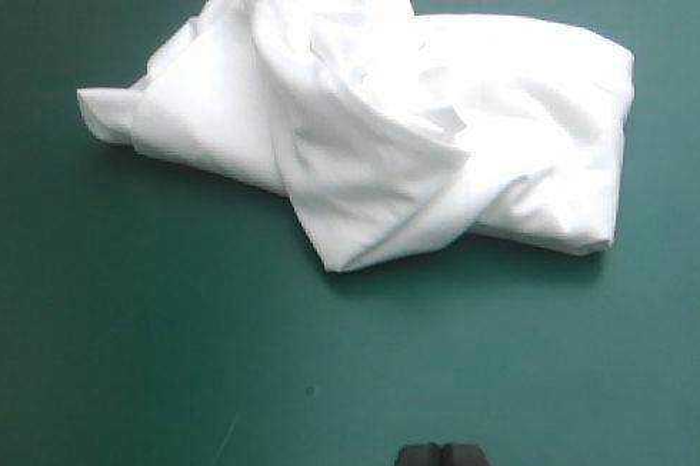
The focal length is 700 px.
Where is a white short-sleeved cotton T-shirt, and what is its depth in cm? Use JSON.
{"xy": [387, 136], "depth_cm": 34.0}
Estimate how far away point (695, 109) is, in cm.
43.4
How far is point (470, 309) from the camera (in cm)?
35.8
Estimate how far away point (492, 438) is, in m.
0.319
